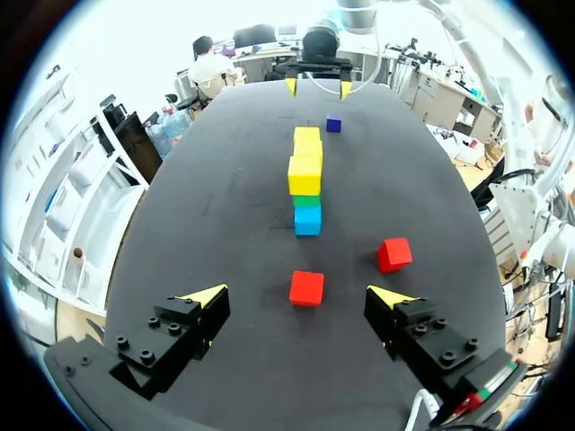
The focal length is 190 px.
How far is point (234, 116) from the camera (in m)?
0.442
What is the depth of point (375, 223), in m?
0.244
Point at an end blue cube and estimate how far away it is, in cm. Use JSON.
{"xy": [308, 215], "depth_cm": 21.9}
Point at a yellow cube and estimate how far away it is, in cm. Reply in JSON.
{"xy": [304, 172], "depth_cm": 17.5}
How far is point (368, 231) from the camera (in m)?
0.238
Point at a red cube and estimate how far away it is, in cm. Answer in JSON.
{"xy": [306, 292], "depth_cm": 17.3}
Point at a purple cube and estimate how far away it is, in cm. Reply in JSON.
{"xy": [334, 120], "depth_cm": 34.3}
